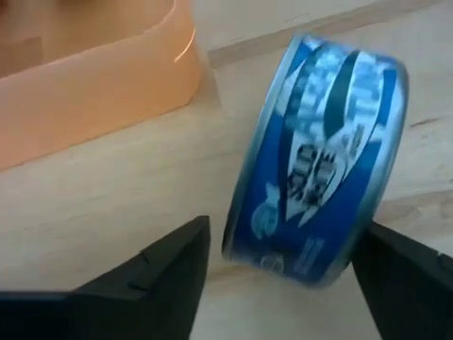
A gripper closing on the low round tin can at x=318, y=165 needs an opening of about 4 centimeters.
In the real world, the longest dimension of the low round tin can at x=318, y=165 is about 7 centimeters.
